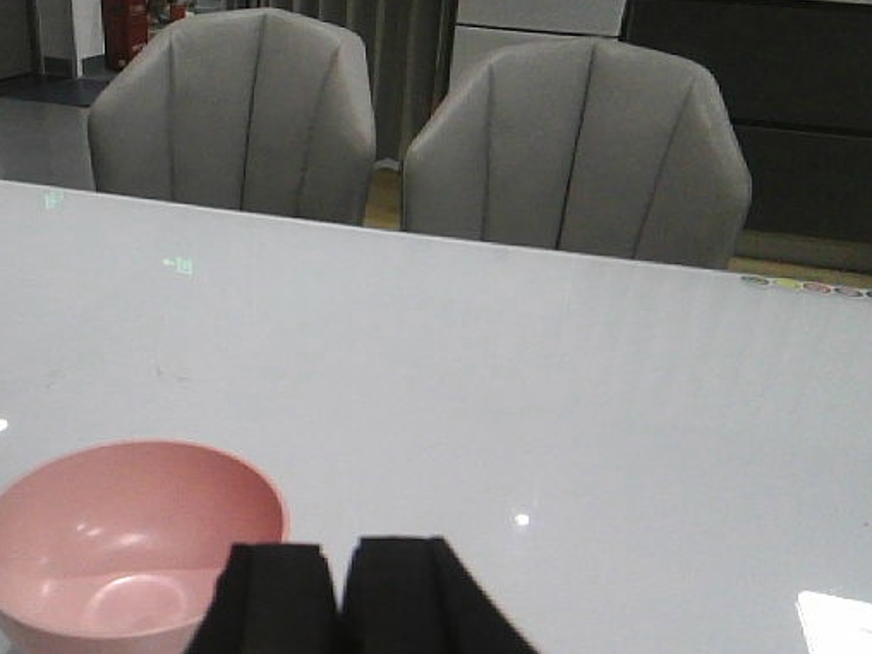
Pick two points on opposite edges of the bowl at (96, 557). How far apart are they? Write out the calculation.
Actual span ≈ 13.1 cm
Edges: (23, 653), (202, 444)
Apparent span = √((202 - 23)² + (653 - 444)²) = 275 px
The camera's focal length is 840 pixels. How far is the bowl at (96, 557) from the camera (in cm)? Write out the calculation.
Distance from the camera = focal length × actual span / apparent span = 840 × 13.1 / 275 = 40.0 cm
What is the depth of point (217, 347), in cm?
66.2
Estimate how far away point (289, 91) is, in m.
1.370
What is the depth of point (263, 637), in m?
0.089
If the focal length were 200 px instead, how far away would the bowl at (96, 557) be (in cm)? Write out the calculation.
Distance from the camera = focal length × actual span / apparent span = 200 × 13.1 / 275 = 9.5 cm
